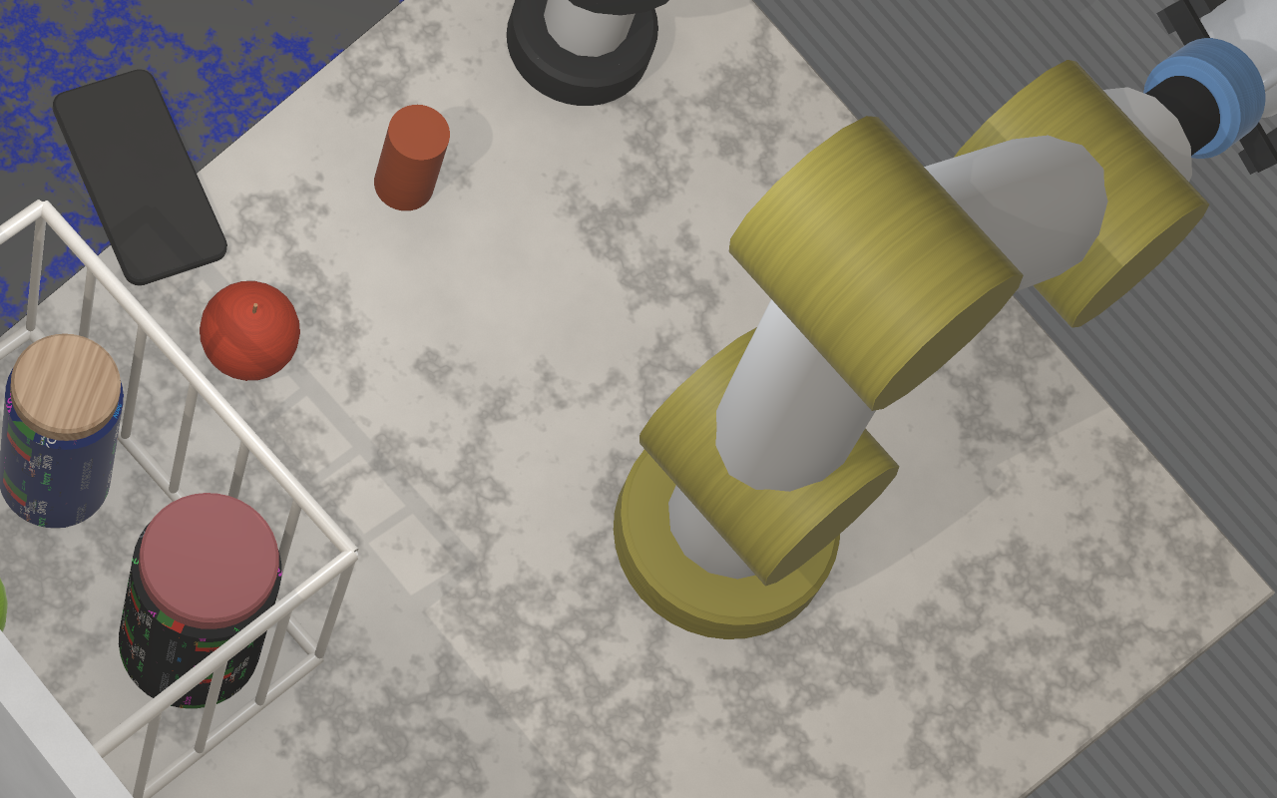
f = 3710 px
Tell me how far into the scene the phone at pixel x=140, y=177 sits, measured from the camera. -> The camera is 7.8 feet from the phone at pixel x=140, y=177.
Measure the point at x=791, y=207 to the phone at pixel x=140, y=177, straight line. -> About 1.9 feet apart.
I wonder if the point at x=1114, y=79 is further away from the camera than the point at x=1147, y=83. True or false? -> true
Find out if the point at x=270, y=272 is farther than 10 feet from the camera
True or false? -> false
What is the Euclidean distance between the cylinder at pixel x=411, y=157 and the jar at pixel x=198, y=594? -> Just about 1.2 feet.
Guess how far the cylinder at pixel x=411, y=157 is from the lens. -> Approximately 7.7 feet.
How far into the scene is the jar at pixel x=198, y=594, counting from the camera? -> It's roughly 7.0 feet from the lens.
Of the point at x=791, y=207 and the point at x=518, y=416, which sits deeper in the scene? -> The point at x=518, y=416 is the farther one.
